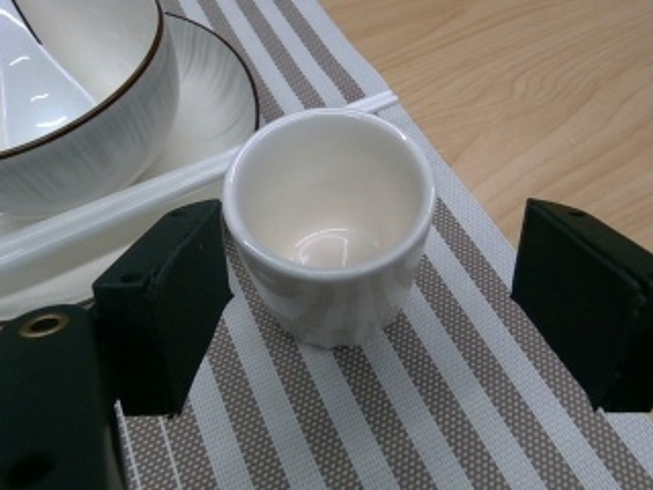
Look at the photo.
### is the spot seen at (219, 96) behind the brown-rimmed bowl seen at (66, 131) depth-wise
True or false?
true

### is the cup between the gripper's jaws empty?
yes, there's nothing inside the cup.

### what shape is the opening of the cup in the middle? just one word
round

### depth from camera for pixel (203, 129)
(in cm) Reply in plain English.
Somewhere near 23.0 cm.

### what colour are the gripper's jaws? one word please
black

